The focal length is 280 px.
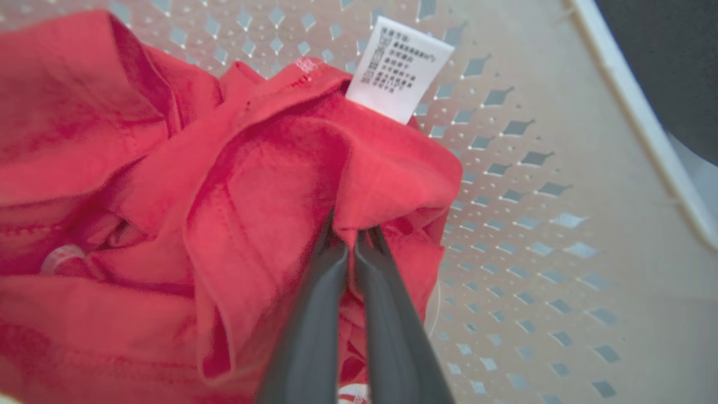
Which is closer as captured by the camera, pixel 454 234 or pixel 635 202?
pixel 635 202

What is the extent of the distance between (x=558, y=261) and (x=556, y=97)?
0.059 m

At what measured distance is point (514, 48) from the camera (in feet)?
0.237

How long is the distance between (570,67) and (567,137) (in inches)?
0.77

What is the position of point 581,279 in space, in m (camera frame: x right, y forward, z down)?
(0.077, 0.092, 0.029)

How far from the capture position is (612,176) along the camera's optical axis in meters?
0.072

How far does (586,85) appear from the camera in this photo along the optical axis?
0.065 meters

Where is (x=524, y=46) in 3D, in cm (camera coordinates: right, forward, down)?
(4.3, 6.9, -3.8)

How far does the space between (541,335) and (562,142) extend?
8.0cm

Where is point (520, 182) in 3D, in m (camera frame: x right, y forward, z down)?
(0.057, 0.095, -0.004)

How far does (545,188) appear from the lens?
0.089 meters

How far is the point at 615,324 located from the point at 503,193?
2.14 inches

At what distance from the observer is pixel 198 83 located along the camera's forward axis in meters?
0.118

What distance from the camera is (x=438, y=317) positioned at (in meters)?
0.156

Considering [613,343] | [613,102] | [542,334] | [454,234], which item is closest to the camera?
[613,102]

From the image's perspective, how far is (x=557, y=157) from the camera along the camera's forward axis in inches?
3.16

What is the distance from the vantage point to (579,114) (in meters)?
0.069

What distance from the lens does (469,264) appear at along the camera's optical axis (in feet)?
0.444

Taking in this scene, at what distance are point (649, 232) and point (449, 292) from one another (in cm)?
9.8

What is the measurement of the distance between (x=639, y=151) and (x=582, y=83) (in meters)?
0.022

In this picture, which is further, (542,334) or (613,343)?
(542,334)

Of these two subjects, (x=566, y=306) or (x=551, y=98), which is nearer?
(x=551, y=98)

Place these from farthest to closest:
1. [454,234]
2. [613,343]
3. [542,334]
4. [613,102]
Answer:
1. [454,234]
2. [542,334]
3. [613,343]
4. [613,102]
